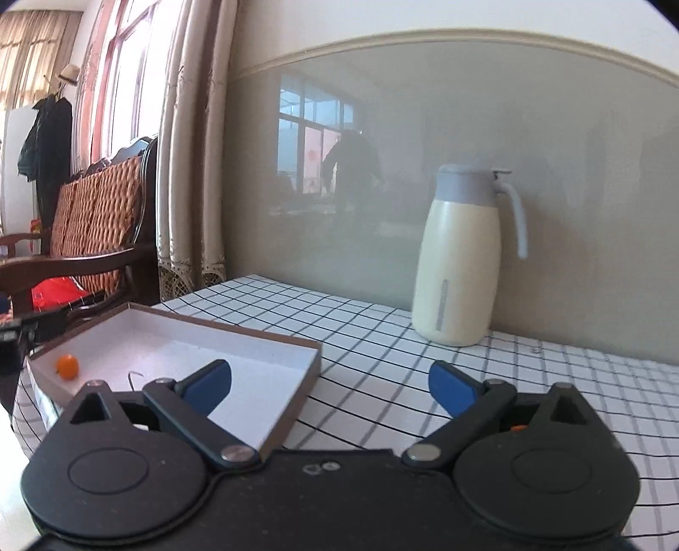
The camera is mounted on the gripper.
Input: how far apart the surface at (x=441, y=205) and the surface at (x=346, y=298)
[A] 29 centimeters
[B] 54 centimeters
Output: A
Input: More than 120 centimeters between the camera and the surface at (x=308, y=295)?
[A] Yes
[B] No
Output: B
Input: Tell me if the surface at (x=186, y=204) is farther away than the surface at (x=441, y=205).
[A] No
[B] Yes
Output: B
Input: Quick one: depth of the surface at (x=274, y=61)?
[A] 64 centimeters
[B] 29 centimeters
Output: A
Input: Would you say the surface at (x=81, y=292) is behind the surface at (x=346, y=298), depth-wise, from the camera's view?
[A] No
[B] Yes
Output: B
